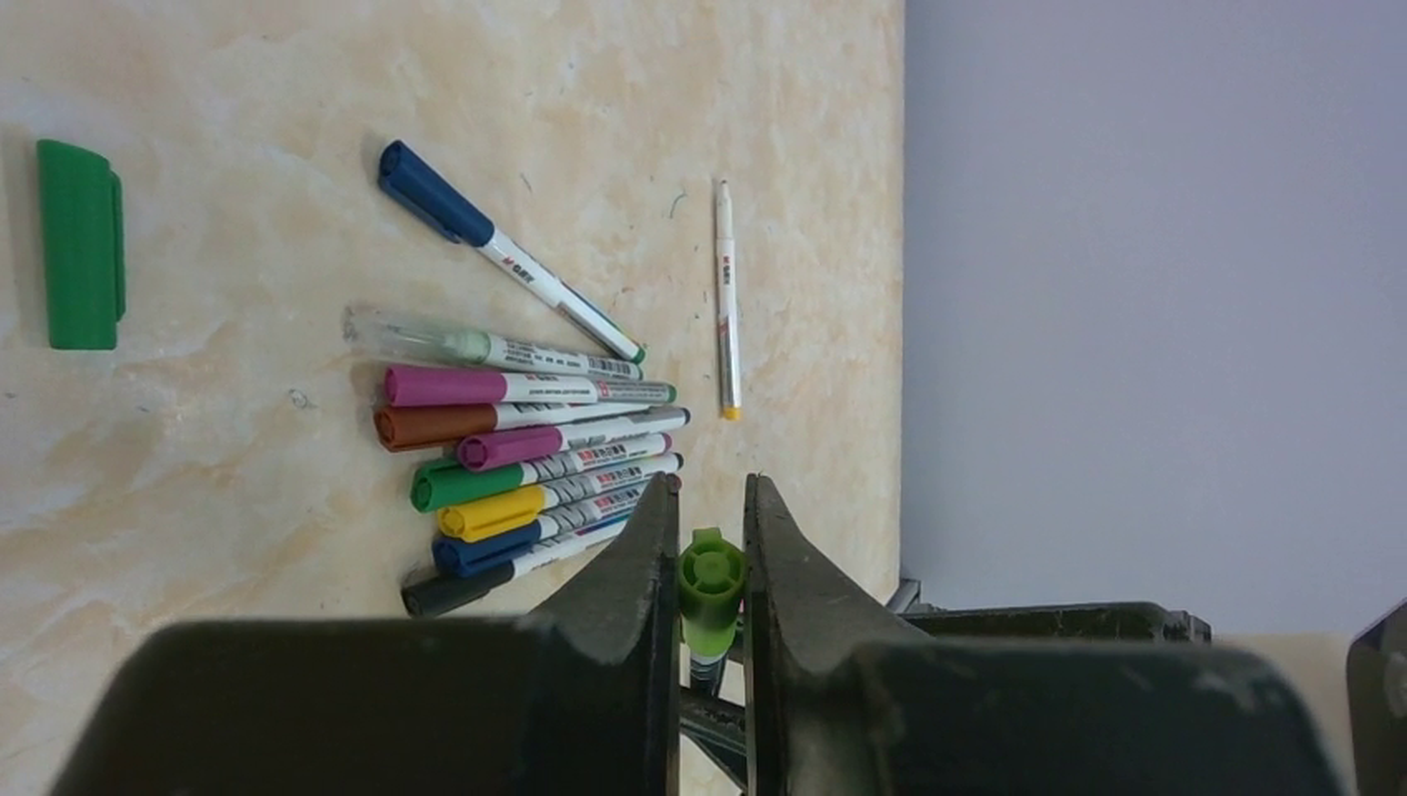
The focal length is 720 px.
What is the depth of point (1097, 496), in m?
0.71
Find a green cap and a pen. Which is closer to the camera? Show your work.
Green cap: pixel (80, 186), depth ≈ 14.5 cm
Pen: pixel (407, 181), depth ≈ 21.2 cm
Comparison: 14.5 < 21.2
Closer to the camera: green cap
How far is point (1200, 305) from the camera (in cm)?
64.8
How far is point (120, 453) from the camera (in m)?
0.16
